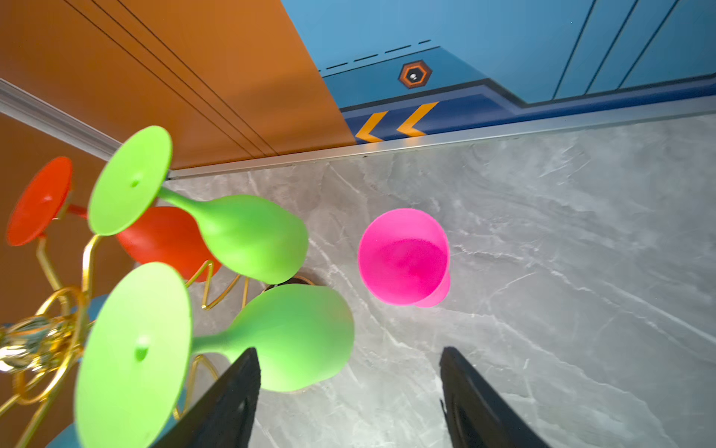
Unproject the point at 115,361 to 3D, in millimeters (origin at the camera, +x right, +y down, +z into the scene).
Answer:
(-107, 62, 115)

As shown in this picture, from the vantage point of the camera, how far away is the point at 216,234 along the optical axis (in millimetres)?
218

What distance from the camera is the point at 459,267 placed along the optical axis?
358 mm

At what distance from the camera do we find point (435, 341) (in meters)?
0.339

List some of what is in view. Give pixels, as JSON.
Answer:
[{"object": "pink wine glass", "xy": [403, 258]}]

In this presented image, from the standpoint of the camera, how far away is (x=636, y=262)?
29.1 centimetres

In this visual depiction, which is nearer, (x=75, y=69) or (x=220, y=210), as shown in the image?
(x=220, y=210)

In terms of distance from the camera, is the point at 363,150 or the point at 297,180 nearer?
the point at 363,150

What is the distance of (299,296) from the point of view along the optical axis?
0.203 meters

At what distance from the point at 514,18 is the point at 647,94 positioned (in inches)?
9.41

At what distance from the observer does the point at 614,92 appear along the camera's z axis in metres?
0.348

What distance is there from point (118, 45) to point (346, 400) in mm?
594

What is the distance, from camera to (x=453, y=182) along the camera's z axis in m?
0.402

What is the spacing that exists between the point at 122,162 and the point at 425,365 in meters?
0.379

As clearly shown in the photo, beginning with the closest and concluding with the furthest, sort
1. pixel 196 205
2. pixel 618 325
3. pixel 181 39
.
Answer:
pixel 196 205 → pixel 618 325 → pixel 181 39

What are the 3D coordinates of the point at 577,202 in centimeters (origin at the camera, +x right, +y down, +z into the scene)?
(30.2, -1.8, 33.1)

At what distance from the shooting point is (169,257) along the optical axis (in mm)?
279

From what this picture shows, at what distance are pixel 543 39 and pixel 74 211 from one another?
0.526 m
